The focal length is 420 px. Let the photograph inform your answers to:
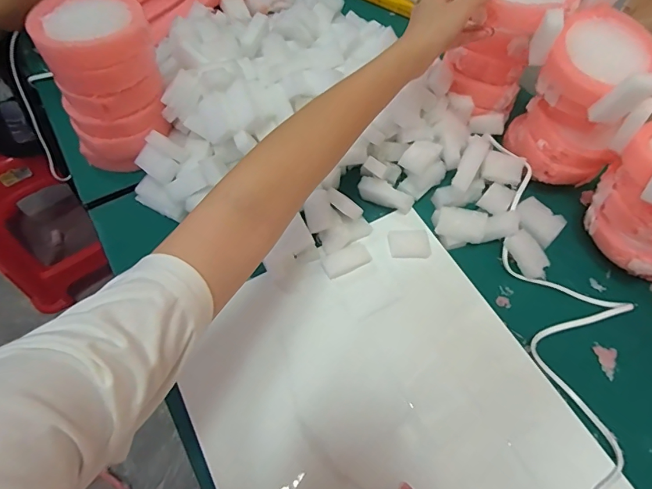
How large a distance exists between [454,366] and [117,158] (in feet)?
1.402

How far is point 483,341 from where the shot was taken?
0.408m

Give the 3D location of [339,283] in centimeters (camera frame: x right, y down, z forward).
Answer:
(1.5, 4.0, 43.9)

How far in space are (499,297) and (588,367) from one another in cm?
10.2

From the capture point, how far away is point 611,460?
1.183ft

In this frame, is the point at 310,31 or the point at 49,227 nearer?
the point at 310,31

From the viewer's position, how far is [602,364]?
1.348 ft

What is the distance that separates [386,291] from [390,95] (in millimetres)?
193

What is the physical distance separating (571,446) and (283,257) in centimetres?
31.0

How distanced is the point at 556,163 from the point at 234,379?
0.409 metres

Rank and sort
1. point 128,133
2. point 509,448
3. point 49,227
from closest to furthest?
point 509,448
point 128,133
point 49,227

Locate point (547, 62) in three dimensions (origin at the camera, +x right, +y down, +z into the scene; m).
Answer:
(0.221, -0.182, 0.413)

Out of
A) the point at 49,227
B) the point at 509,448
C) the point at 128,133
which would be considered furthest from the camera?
the point at 49,227

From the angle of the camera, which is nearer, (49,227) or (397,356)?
(397,356)

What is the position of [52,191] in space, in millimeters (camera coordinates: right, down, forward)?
(-880, -173, 1366)

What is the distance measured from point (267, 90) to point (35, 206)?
4.161 feet

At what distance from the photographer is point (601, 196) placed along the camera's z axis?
0.438 m

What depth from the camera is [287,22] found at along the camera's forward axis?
0.524 metres

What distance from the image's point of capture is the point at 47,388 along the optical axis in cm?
18.6

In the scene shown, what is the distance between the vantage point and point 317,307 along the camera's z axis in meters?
0.428

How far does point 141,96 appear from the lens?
440mm

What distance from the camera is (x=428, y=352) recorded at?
406 millimetres
